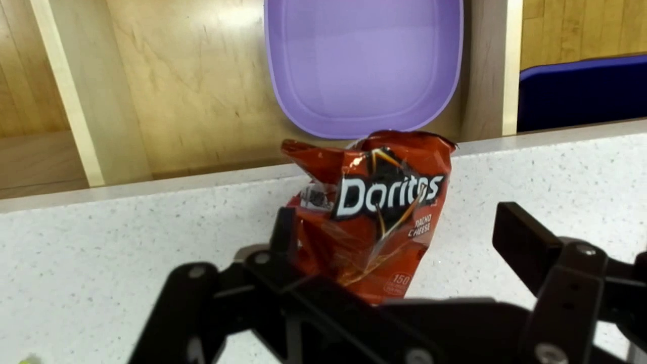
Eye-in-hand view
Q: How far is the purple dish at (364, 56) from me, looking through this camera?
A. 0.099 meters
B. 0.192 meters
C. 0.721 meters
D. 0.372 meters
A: D
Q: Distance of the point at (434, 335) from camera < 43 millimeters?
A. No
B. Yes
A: A
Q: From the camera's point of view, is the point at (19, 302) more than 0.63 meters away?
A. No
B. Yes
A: A
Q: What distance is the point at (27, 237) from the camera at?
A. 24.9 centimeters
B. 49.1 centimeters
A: A
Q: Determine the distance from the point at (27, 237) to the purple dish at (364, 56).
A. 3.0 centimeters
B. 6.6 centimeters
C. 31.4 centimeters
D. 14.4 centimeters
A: C
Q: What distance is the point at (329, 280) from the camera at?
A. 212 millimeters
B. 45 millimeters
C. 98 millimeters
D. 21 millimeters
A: C
